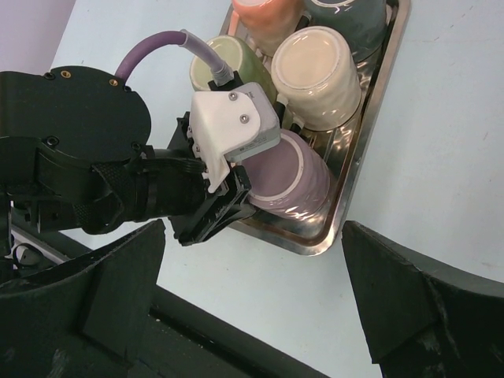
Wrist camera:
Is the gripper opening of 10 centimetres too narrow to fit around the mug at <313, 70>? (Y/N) N.
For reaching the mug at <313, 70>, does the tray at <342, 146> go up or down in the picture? Up.
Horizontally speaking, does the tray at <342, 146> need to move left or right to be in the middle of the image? Left.
